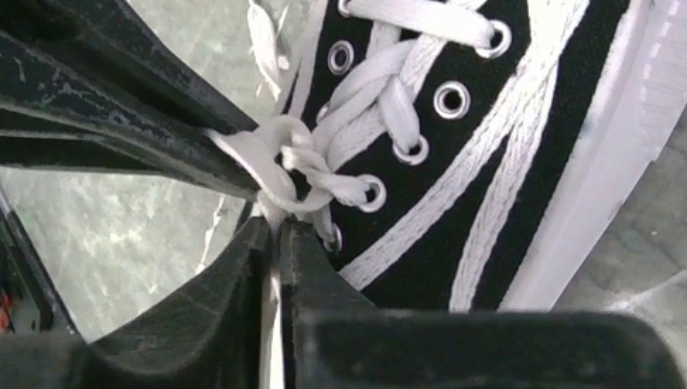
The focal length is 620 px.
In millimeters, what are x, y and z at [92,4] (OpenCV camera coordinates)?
(-51, -38, 119)

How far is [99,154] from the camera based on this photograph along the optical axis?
0.16m

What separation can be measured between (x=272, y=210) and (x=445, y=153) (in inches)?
1.67

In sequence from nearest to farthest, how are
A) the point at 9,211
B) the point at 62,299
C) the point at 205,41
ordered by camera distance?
the point at 205,41 → the point at 62,299 → the point at 9,211

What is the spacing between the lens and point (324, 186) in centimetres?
13.8

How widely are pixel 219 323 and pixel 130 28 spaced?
0.07 meters

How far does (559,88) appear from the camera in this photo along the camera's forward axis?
5.05 inches

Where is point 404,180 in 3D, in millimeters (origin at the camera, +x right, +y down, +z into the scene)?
(14, -3, 141)

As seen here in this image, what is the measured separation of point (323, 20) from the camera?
162mm

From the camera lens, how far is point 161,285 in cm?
33.2

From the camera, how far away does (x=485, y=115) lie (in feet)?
0.44

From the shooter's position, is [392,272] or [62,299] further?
[62,299]

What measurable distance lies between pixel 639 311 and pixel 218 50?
20.2cm

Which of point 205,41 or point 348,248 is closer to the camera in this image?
point 348,248

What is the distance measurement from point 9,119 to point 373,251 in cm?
9.0

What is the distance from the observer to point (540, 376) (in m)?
0.03

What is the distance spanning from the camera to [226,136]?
14.1 centimetres

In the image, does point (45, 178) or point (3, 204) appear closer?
point (45, 178)

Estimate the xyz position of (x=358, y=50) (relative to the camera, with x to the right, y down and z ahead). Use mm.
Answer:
(3, -36, 152)

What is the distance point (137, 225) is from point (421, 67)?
25.0 centimetres

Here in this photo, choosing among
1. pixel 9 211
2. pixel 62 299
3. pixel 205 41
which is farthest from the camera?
pixel 9 211

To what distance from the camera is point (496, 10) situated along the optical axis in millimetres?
134

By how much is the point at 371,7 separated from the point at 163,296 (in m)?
0.23
